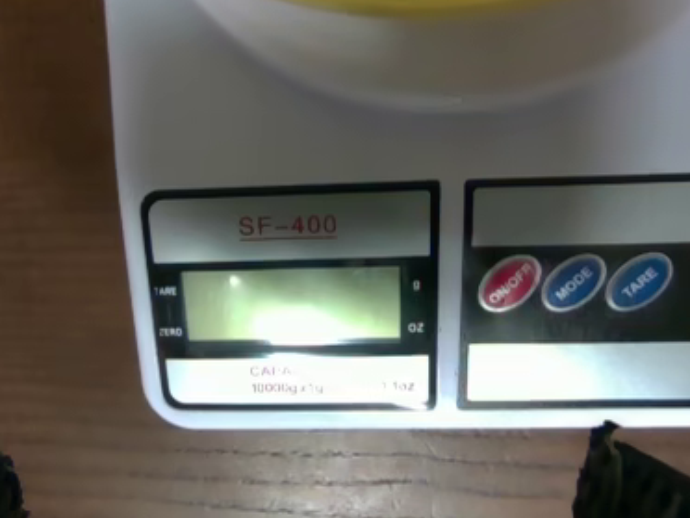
How far is the spot at (542, 116) from me, looking through this camera? Give it in cm.
Roughly 13.2 cm from the viewpoint.

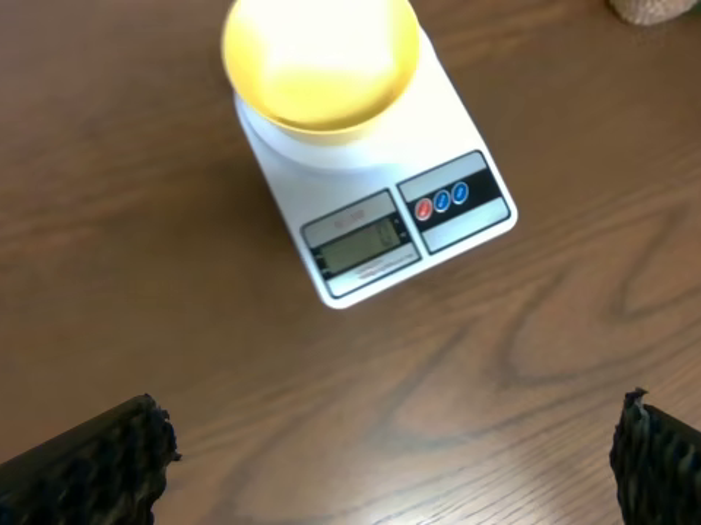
How far is the spot at (218, 210) from me, looking through this camera? Give it in cm.
Roughly 35.4 cm from the viewpoint.

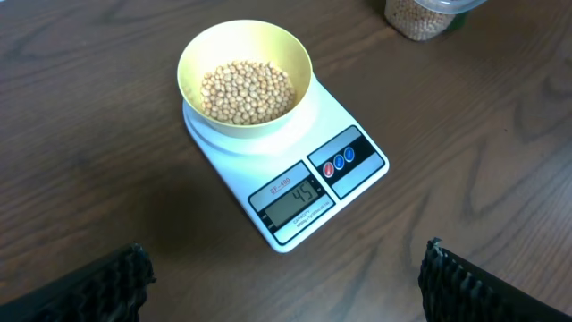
How far is the spot at (350, 143) from me, looking through this camera? Give it in cm.
Roughly 30.6 cm from the viewpoint.

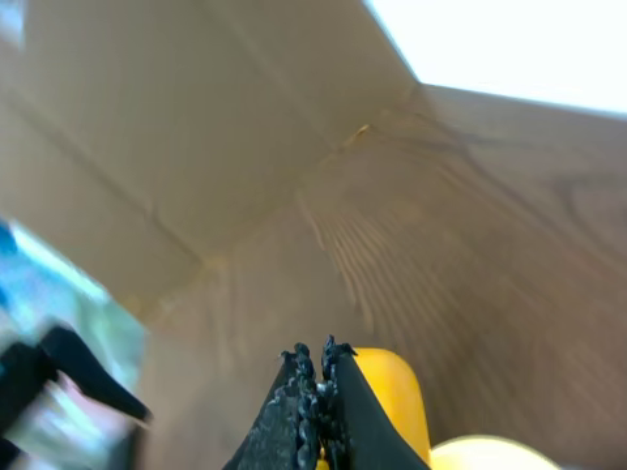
How far is the spot at (547, 304) from me, looking through this camera? Give it in cm.
Roughly 35.2 cm from the viewpoint.

